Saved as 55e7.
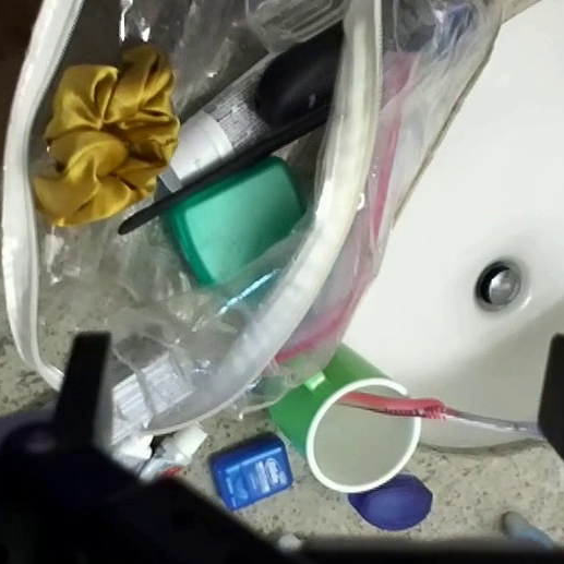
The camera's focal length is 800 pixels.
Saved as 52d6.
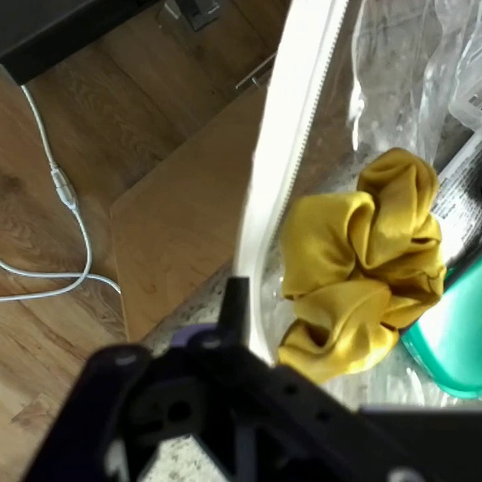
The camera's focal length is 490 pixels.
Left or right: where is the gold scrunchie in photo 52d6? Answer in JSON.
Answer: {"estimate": "right"}
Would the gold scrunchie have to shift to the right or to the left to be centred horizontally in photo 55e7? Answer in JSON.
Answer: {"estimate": "right"}
